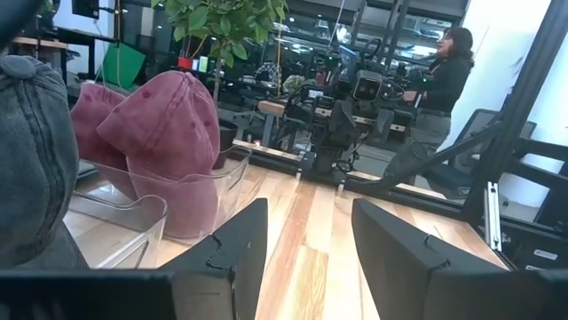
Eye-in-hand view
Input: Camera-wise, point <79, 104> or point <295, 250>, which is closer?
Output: Point <79, 104>
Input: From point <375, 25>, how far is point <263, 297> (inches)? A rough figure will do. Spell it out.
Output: One hundred eighty-two inches
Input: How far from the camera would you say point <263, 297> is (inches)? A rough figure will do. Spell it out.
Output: Thirteen inches
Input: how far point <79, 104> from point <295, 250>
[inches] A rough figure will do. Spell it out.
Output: Fourteen inches
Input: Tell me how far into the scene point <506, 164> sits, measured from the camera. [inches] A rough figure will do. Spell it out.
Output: Twenty-four inches
